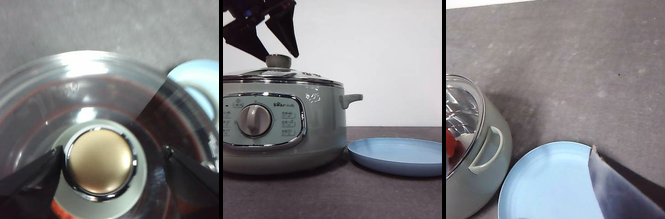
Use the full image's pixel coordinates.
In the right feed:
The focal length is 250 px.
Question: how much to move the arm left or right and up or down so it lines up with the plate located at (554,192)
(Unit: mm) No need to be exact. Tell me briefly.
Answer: About 58 mm right and 209 mm down.

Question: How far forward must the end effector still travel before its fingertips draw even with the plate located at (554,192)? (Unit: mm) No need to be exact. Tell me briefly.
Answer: About 221 mm.

